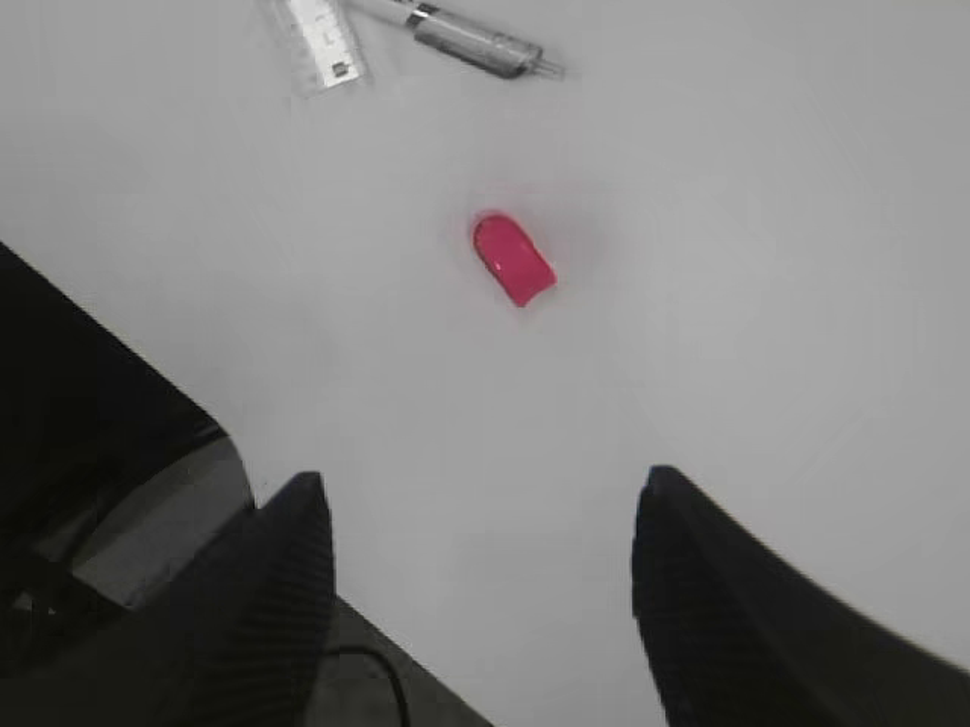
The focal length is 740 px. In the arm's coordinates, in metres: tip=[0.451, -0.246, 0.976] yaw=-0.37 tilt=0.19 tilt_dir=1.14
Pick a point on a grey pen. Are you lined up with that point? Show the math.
Grey pen: at (478, 43)
Spot straight below the gripper: (465, 289)
Error right in the picture: about 0.005 m
Error up in the picture: about 0.095 m
Picture right, in the arm's axes = (cos(yaw), sin(yaw)) = (cos(-0.37), sin(-0.37)) = (0.932, -0.362)
Picture up, in the arm's axes = (-sin(yaw), cos(yaw)) = (0.362, 0.932)
Move = error right * picture right + error up * picture up = 0.005 * (0.932, -0.362) + 0.095 * (0.362, 0.932) = (0.039, 0.087) m
Goal = tip + move = (0.451, -0.246) + (0.039, 0.087) = (0.490, -0.159) m
Length of the move = sqrt(0.039^2 + 0.087^2) = 0.095 m
Lined up (within 0.02 m)? 0.095 >= 0.02, so no
